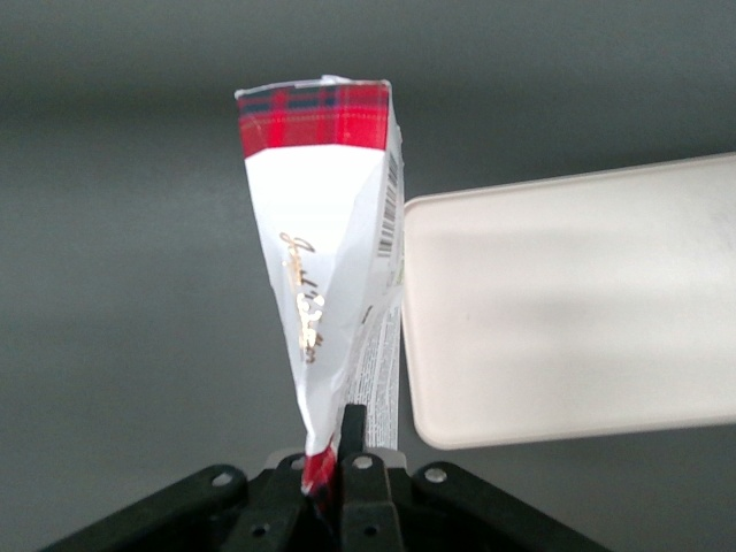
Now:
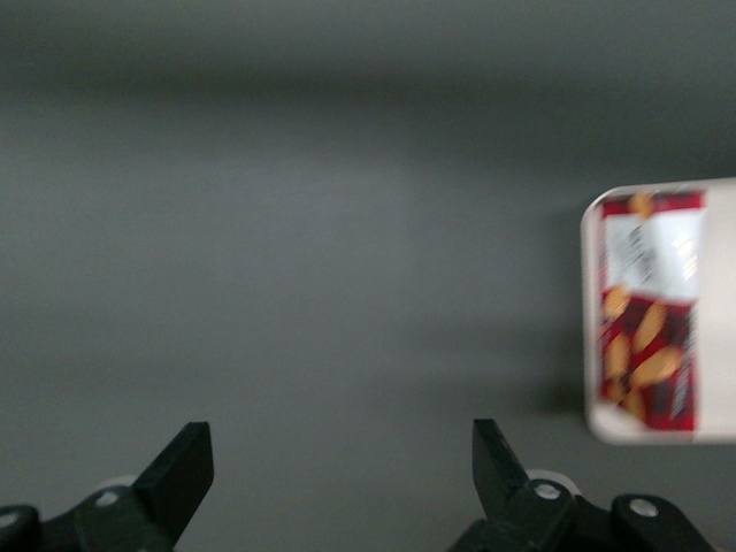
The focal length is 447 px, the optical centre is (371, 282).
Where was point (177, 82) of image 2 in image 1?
out of view
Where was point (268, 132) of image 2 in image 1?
[68, 159]
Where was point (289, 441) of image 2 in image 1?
[122, 473]
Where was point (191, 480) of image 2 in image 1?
on the gripper
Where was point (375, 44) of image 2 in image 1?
[166, 61]
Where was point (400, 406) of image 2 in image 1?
[229, 431]
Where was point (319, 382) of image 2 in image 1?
[146, 411]
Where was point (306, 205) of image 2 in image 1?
[114, 232]
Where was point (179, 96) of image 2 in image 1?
out of view
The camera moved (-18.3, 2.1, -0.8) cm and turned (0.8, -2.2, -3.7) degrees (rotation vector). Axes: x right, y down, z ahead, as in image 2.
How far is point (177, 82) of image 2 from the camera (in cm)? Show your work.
In image 1: out of view, so can't triangulate
Estimated depth ≈ 50.3 cm
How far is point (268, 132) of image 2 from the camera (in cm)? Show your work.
In image 1: (68, 159)
Lens distortion: small
Without the rotation = (68, 159) rotated by (-0.8, 2.2, 3.7) degrees = (102, 150)
Parallax in x = 102 − 268 = -166 px
Pixels from centre = 102 − 371 = -269 px
Depth = (focal length × move right − pixels from centre × move ahead) / parallax = (447 × (-18.3) − (-269) × (-0.8)) / (-166) = (-8180.1 − 215.2) / (-166) = -8395.3 / (-166) = 50.6 cm
